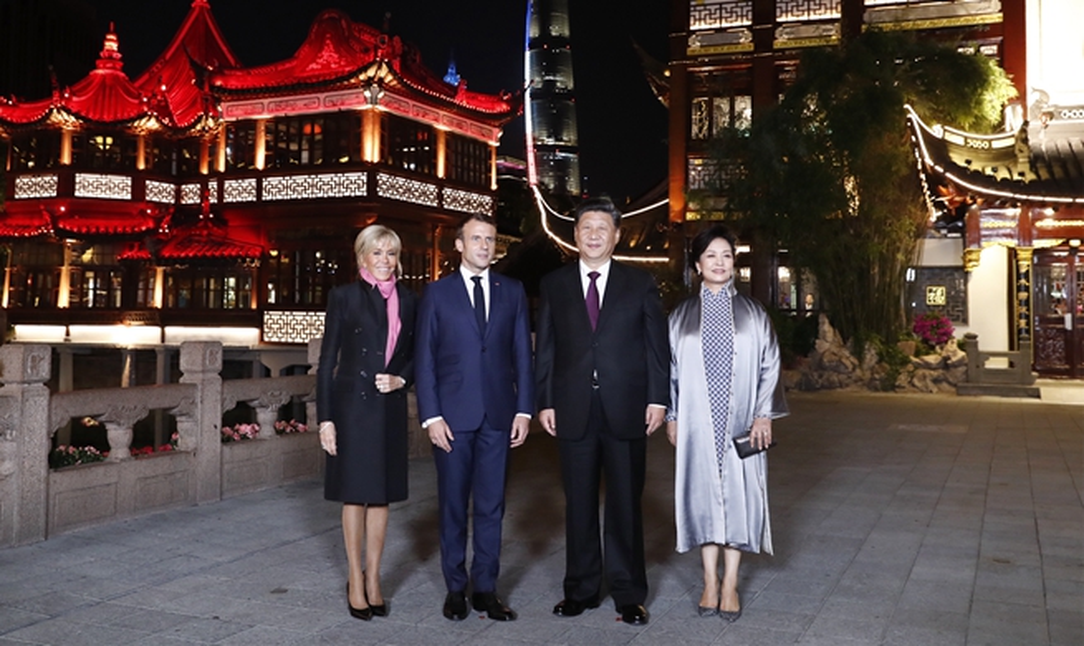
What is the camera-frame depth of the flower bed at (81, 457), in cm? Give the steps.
Opposite edges: (48, 461), (108, 452)
Real span across the line of sight ≈ 39.8 cm
Span in the image = sqrt((108 - 48)^2 + (461 - 452)^2) = 61 px
Focal length ≈ 930 px
Depth = focal length * real span / span in the image = 930 * 39.8 / 61 = 606.8 cm
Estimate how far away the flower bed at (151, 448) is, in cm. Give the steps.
Opposite edges: (131, 455), (178, 438)
Real span across the line of sight ≈ 36.3 cm
Span in the image = sqrt((178 - 131)^2 + (455 - 438)^2) = 50 px
Depth = focal length * real span / span in the image = 930 * 36.3 / 50 = 675.2 cm
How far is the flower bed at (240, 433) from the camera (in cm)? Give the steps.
Opposite edges: (221, 434), (259, 430)
Real span across the line of sight ≈ 30.8 cm
Span in the image = sqrt((259 - 221)^2 + (434 - 430)^2) = 38 px
Depth = focal length * real span / span in the image = 930 * 30.8 / 38 = 753.8 cm
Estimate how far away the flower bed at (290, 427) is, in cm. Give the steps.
Opposite edges: (274, 427), (306, 425)
Real span across the line of sight ≈ 29.1 cm
Span in the image = sqrt((306 - 274)^2 + (427 - 425)^2) = 32 px
Depth = focal length * real span / span in the image = 930 * 29.1 / 32 = 845.7 cm
